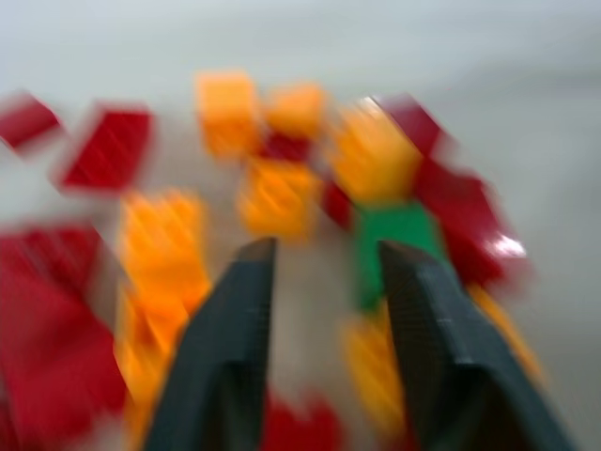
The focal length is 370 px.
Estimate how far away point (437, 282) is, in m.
0.070
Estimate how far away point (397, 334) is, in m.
0.079
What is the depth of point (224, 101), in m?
0.204
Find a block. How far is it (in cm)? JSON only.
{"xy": [228, 107], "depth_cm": 20.2}
